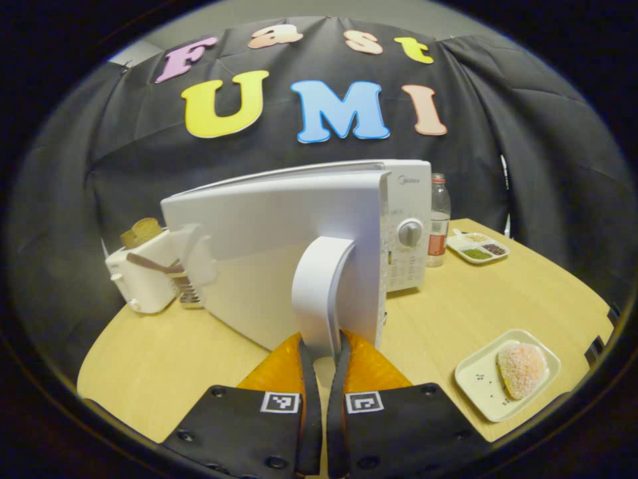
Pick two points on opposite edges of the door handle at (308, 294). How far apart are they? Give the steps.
Physical size ≈ 2.4 cm
Edges: (291, 292), (336, 298)
Size in the image = sqrt((336 - 291)^2 + (298 - 292)^2) = 45 px
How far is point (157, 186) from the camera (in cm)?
60.5
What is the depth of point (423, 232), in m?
0.324
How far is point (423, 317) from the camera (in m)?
0.324
